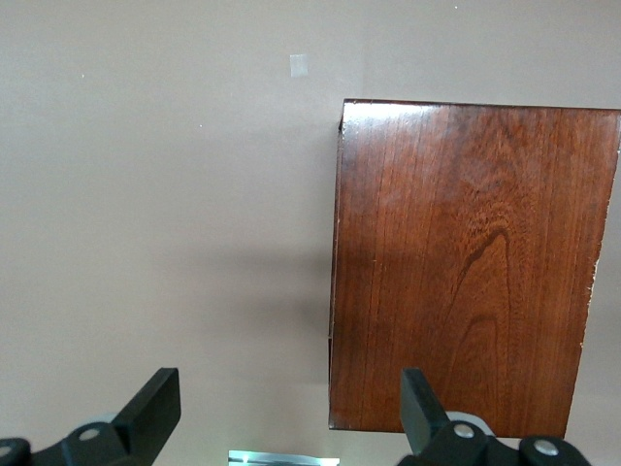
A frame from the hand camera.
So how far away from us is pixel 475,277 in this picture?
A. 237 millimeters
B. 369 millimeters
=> B.
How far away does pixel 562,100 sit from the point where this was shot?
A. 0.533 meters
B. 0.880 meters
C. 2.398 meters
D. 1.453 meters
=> A.
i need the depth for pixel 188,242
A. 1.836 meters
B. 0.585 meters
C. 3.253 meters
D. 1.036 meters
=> B.
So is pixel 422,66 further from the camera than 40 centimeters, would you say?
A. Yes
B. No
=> A.
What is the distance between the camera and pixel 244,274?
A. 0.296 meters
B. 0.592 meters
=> B.
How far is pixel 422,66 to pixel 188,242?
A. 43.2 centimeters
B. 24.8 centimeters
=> A.
